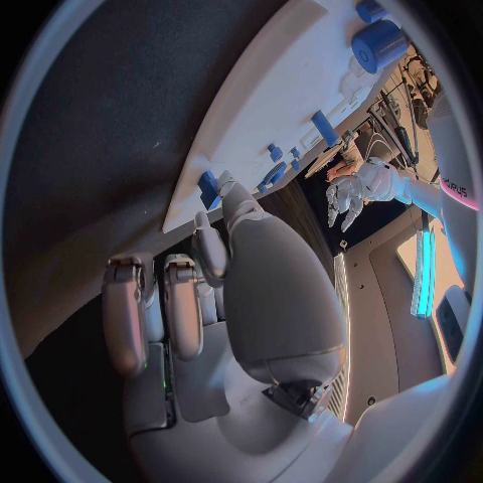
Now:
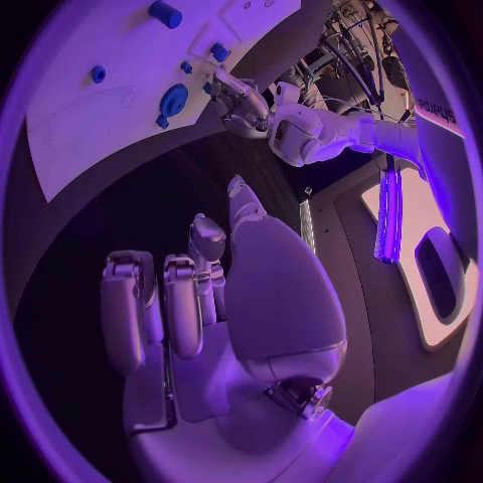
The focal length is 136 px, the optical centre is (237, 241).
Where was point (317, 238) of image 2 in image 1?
[351, 294]
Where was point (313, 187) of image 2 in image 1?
[348, 241]
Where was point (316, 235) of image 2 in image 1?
[350, 290]
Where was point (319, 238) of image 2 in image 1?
[354, 294]
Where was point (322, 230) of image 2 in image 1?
[357, 286]
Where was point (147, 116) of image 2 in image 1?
[255, 181]
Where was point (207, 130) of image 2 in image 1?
[272, 189]
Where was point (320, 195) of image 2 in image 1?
[355, 249]
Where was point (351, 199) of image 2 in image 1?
[387, 253]
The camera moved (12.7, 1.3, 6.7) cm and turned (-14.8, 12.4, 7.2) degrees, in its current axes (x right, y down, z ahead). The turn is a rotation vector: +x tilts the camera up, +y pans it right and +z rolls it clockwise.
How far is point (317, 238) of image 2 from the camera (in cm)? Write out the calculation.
In image 1: (351, 294)
Lens distortion: too large to triangulate
Depth by eye ≈ 186.3 cm
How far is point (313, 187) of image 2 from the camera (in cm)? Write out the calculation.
In image 1: (348, 241)
Lens distortion: too large to triangulate
Depth by eye ≈ 239.0 cm
